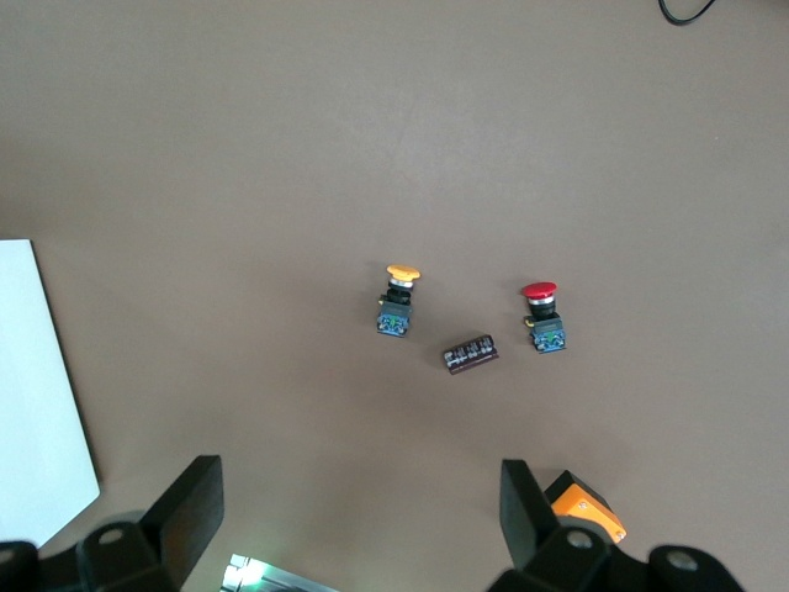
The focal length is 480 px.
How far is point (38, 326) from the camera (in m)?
0.58
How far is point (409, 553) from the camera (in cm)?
64.7
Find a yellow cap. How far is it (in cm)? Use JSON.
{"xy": [401, 271], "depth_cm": 54.6}
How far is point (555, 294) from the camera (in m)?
0.57
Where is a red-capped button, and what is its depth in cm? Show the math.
Position in the image: (540, 290)
Edges: (522, 291), (554, 291)
Size in the image = 554 − 522 = 32 px
Physical size ≈ 3.6 cm
Depth = focal length × physical size ÷ size in the image = 480 × 3.6 ÷ 32 = 54.0 cm
